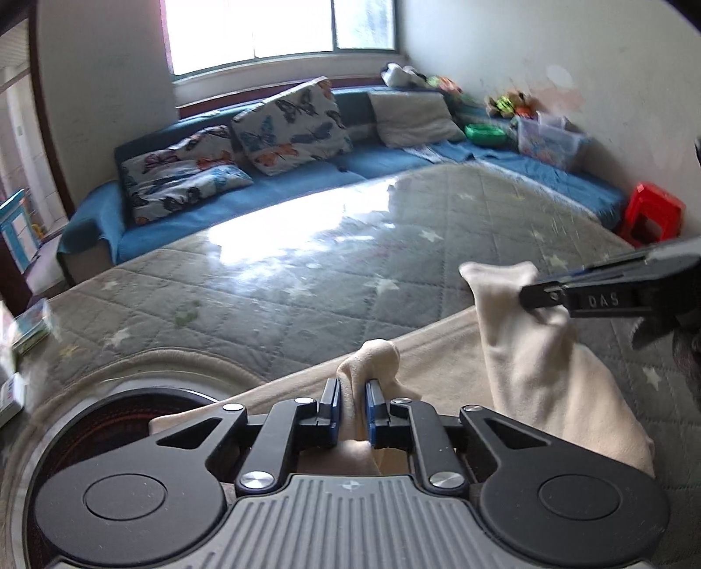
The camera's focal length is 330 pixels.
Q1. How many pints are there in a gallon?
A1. Eight pints

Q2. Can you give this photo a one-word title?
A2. Folding

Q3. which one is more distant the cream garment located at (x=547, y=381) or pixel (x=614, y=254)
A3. It would be pixel (x=614, y=254).

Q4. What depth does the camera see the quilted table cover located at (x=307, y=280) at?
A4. Depth: 0.299 metres.

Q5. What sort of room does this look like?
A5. A living room

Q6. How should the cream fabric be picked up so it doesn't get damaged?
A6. Pinch a fold gently with both grippers and lift it slowly without tugging.

